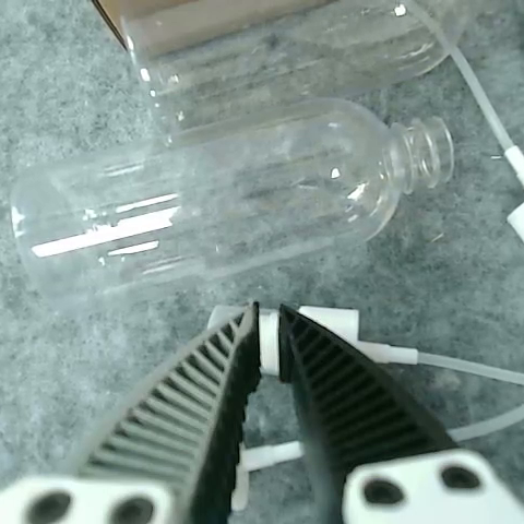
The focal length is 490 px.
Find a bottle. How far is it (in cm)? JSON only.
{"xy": [280, 185], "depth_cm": 14.8}
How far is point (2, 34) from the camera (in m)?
0.166
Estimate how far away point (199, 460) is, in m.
0.082
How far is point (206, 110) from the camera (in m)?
0.154
